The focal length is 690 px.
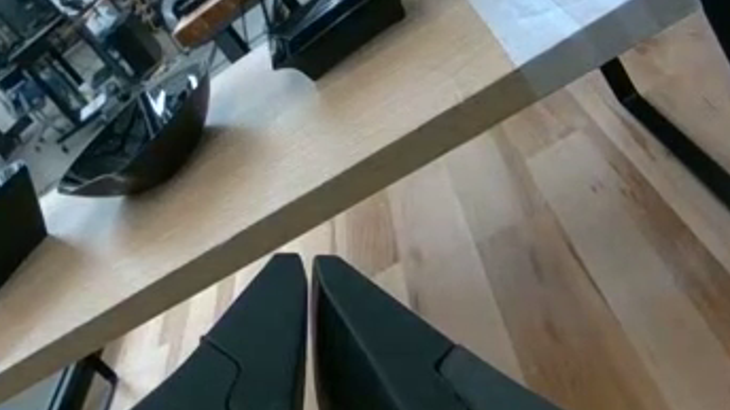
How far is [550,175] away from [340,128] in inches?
8.49

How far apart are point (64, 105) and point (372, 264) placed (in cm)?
308.1

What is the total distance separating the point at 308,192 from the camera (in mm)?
218

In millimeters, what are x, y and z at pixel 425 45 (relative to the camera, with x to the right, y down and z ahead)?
(20, -57, 250)

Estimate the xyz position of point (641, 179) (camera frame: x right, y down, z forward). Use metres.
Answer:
(0.138, -0.014, 0.375)

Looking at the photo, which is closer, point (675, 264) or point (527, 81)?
point (527, 81)

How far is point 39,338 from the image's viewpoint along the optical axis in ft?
0.831

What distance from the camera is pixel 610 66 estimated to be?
451mm

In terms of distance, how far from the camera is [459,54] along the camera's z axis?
23.0cm

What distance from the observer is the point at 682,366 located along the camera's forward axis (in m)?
0.286

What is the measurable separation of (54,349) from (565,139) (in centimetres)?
31.8

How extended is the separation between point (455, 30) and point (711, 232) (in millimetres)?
160

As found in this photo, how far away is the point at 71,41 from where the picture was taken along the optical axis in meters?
3.114

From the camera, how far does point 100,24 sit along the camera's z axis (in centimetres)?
314.9

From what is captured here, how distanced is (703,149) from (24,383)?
33.2 cm

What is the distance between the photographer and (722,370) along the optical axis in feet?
0.908

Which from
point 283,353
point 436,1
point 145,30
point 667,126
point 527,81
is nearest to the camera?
point 283,353

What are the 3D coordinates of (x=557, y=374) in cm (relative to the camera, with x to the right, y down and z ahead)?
(8.0, 7.2, 31.3)

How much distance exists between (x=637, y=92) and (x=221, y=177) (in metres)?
0.270

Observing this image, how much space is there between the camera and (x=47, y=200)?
0.424 meters

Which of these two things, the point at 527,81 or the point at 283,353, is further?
the point at 527,81

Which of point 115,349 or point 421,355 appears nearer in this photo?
point 421,355

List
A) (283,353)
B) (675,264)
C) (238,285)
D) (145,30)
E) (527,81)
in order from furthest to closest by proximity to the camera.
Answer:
(145,30)
(238,285)
(675,264)
(527,81)
(283,353)
